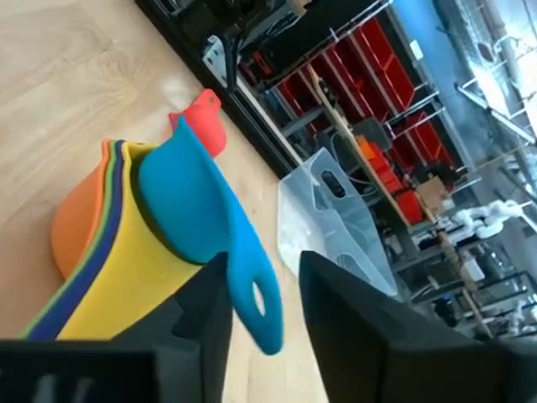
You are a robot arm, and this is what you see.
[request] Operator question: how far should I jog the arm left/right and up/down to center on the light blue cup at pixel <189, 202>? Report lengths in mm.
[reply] The horizontal and vertical correction to target the light blue cup at pixel <189, 202> is 26 millimetres left and 6 millimetres up.
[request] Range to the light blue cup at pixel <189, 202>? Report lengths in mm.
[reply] The z-distance from the camera to the light blue cup at pixel <189, 202> is 143 millimetres.
